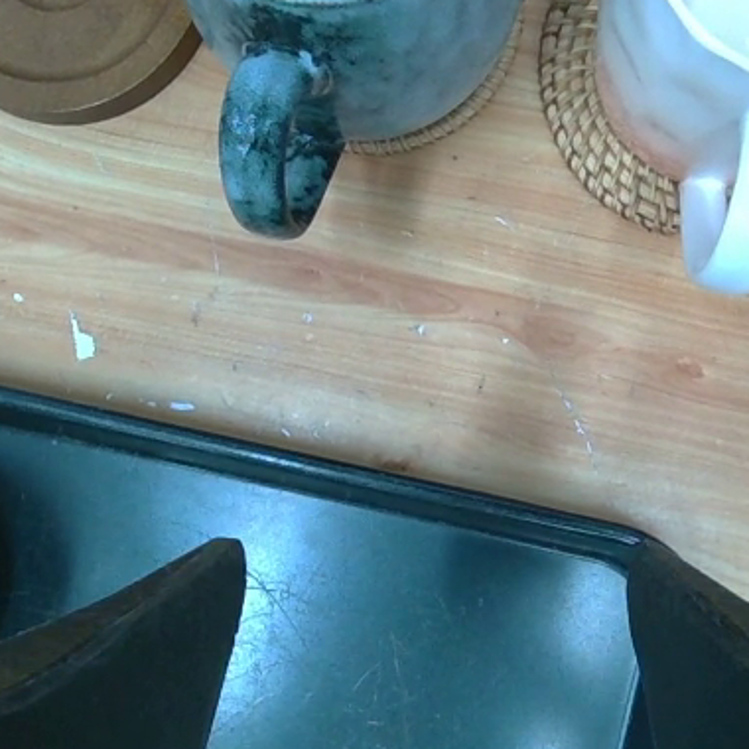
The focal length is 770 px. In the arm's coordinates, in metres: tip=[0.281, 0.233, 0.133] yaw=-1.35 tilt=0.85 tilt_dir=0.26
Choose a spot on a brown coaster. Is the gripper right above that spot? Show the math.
Brown coaster: pixel (52, 58)
Going straight down, the gripper lands at: (457, 515)
Error right in the image ≈ -0.138 m
Error up in the image ≈ 0.153 m
Image right, in the arm's axes = (cos(yaw), sin(yaw)) = (cos(-1.35), sin(-1.35)) = (0.219, -0.976)
Image up, in the arm's axes = (-sin(yaw), cos(yaw)) = (0.976, 0.219)
Move = error right · image right + error up · image up = -0.138 · (0.219, -0.976) + 0.153 · (0.976, 0.219) = (0.119, 0.168) m
Goal = tip + move = (0.281, 0.233) + (0.119, 0.168) = (0.400, 0.401) m
Length of the move = √(0.119² + 0.168²) = 0.206 m
Lined up (within 0.02 m)? 0.206 ≥ 0.02, so no
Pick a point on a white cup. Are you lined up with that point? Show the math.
White cup: pixel (728, 87)
Going straight down, the gripper lands at: (457, 515)
Error right in the image ≈ 0.064 m
Error up in the image ≈ 0.104 m
Image right, in the arm's axes = (cos(yaw), sin(yaw)) = (cos(-1.35), sin(-1.35)) = (0.219, -0.976)
Image up, in the arm's axes = (-sin(yaw), cos(yaw)) = (0.976, 0.219)
Move = error right · image right + error up · image up = 0.064 · (0.219, -0.976) + 0.104 · (0.976, 0.219) = (0.116, -0.040) m
Goal = tip + move = (0.281, 0.233) + (0.116, -0.040) = (0.397, 0.193) m
Length of the move = √(0.116² + (-0.040)²) = 0.123 m
Lined up (within 0.02 m)? 0.123 ≥ 0.02, so no
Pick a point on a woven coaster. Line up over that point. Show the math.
Woven coaster: pixel (600, 160)
Going straight down, the gripper lands at: (457, 515)
Error right in the image ≈ 0.047 m
Error up in the image ≈ 0.119 m
Image right, in the arm's axes = (cos(yaw), sin(yaw)) = (cos(-1.35), sin(-1.35)) = (0.219, -0.976)
Image up, in the arm's axes = (-sin(yaw), cos(yaw)) = (0.976, 0.219)
Move = error right · image right + error up · image up = 0.047 · (0.219, -0.976) + 0.119 · (0.976, 0.219) = (0.126, -0.020) m
Goal = tip + move = (0.281, 0.233) + (0.126, -0.020) = (0.407, 0.213) m
Length of the move = √(0.126² + (-0.020)²) = 0.128 m
Lined up before moving (within 0.02 m)? 0.128 ≥ 0.02, so no
